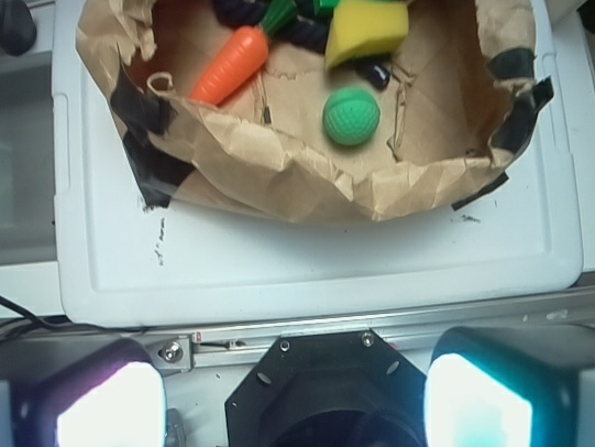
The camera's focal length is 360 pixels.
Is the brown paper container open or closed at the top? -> Open
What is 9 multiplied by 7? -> 63
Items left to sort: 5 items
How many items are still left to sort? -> There are 5 items left to sort.
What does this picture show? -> A robot gripper's view of an open brown paper container holding a toy carrot, a green ball and other colorful items, resting on a white plastic surface.
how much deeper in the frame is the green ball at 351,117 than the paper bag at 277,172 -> 7.8 cm.
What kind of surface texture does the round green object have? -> Bumpy and dimpled
